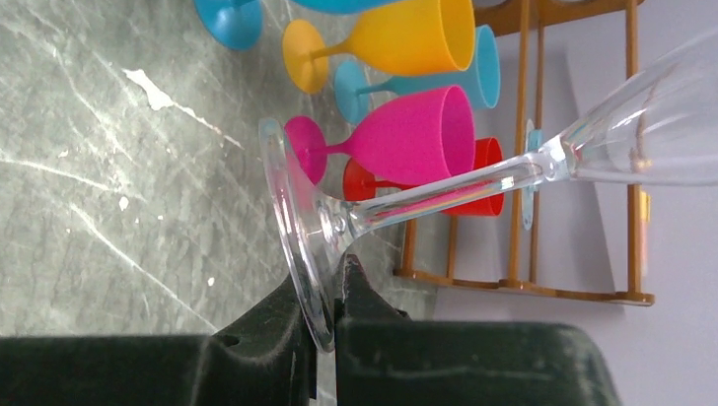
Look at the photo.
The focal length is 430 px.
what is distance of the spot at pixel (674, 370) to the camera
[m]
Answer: 0.57 m.
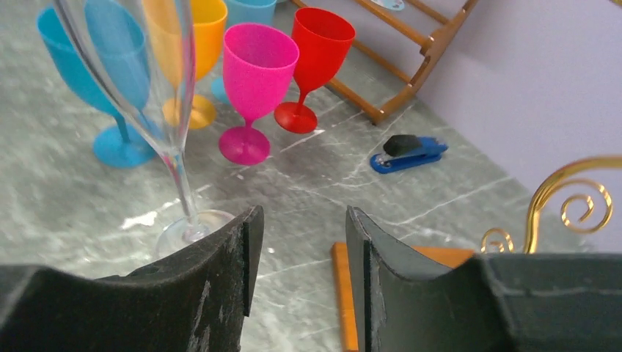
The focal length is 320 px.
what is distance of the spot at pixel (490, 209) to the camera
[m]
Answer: 0.54 m.
